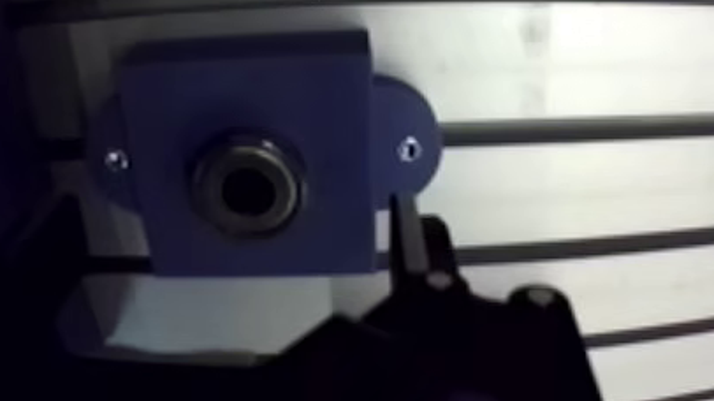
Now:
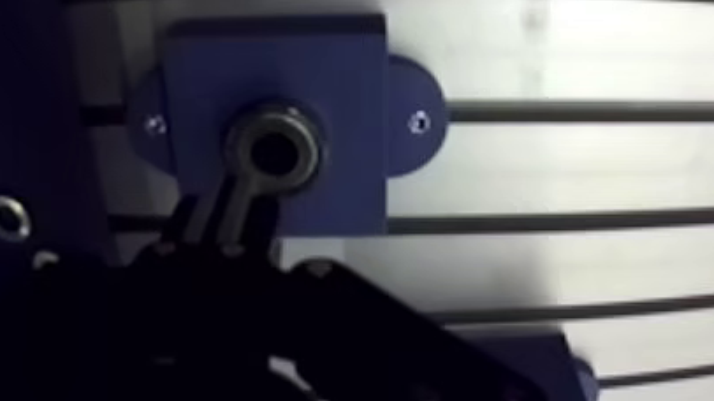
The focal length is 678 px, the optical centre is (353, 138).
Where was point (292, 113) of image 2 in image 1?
[266, 146]
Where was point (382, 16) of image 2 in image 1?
[365, 32]
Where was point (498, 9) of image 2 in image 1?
[495, 20]
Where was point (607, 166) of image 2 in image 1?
[616, 187]
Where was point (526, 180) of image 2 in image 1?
[528, 206]
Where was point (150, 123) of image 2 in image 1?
[110, 158]
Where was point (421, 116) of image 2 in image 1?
[411, 142]
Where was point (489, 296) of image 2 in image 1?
hidden
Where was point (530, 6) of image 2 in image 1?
[529, 15]
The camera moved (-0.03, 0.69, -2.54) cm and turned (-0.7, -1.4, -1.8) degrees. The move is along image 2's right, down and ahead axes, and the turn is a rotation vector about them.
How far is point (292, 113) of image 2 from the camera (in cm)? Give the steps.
In image 1: (266, 146)
Lens distortion: small
Corrected for the turn = (266, 146) rotated by (0.7, 1.4, 1.8) degrees = (283, 135)
Disparity in y = 135 − 113 = 22 px
Pixels from centre = 135 − 138 = -3 px
Depth = (focal length × move down − pixels from centre × move ahead) / disparity = (678 × 0.69 − (-3) × (-2.54)) / 22 = (467.82 − 7.62) / 22 = 460.2 / 22 = 20.9 cm
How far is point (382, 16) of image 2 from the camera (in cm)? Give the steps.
In image 1: (365, 32)
Lens distortion: small
Corrected for the turn = (365, 32) rotated by (0.7, 1.4, 1.8) degrees = (385, 24)
Disparity in y = 24 − 16 = 8 px, too small to triangulate
Estimated depth ≈ 22.8 cm
